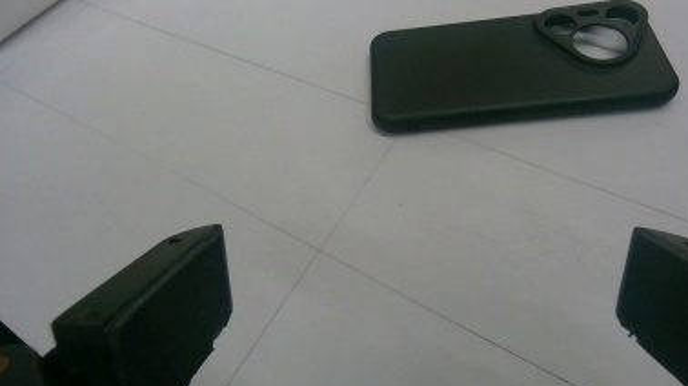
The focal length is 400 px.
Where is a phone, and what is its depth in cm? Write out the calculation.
Location: (523, 70)
Opposite edges: (371, 80), (663, 49)
Apparent size = sqrt((663 - 371)^2 + (80 - 49)^2) = 294 px
True size: about 16.4 cm
Distance = focal length * true size / apparent size = 400 * 16.4 / 294 = 22.3 cm
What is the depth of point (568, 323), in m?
0.168
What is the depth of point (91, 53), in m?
0.296
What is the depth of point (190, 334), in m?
0.075
